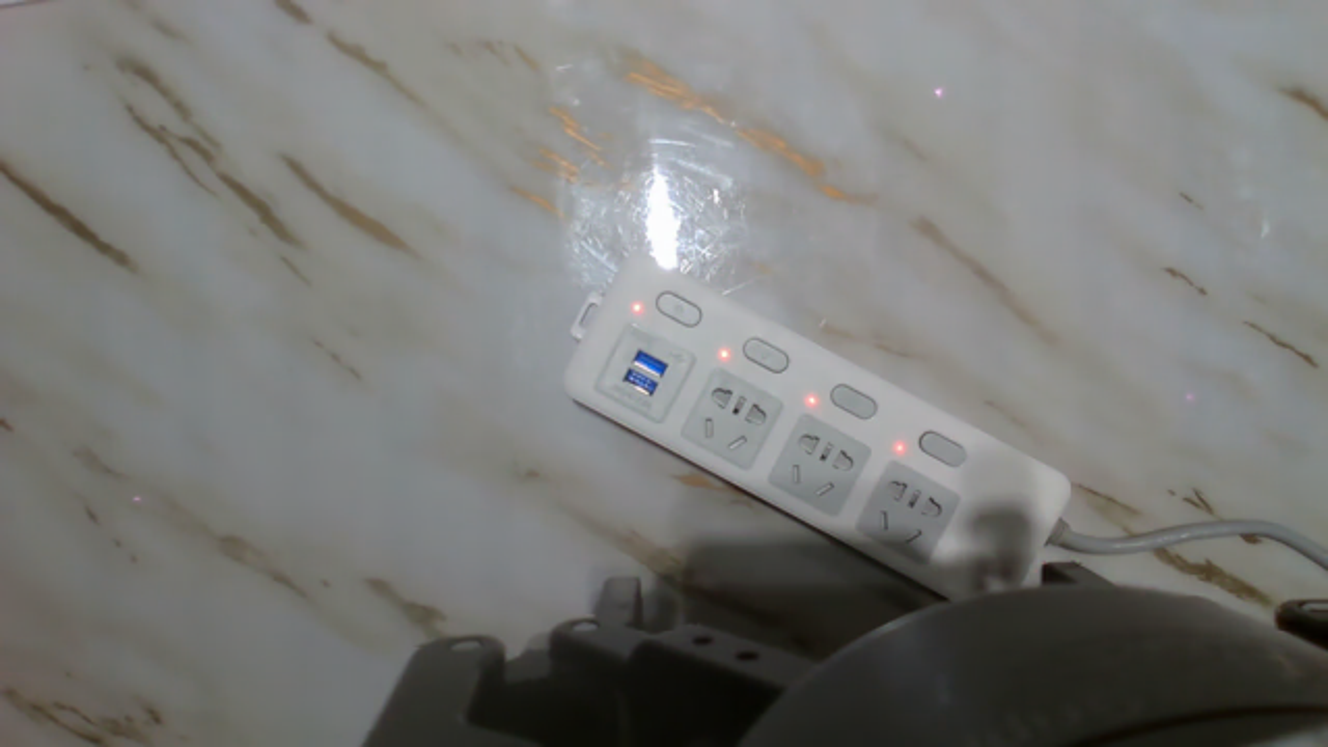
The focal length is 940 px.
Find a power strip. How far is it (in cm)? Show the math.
Position in the image: (689, 370)
Endpoints: (579, 312), (1039, 553)
Span in pixels = √((1039 - 579)² + (553 - 312)²) = 519 px
Real span ≈ 22.6 cm
Distance = focal length × real span / span in pixels = 940 × 22.6 / 519 = 40.9 cm
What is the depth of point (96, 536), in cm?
43.0
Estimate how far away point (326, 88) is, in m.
0.43
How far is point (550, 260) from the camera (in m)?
0.43
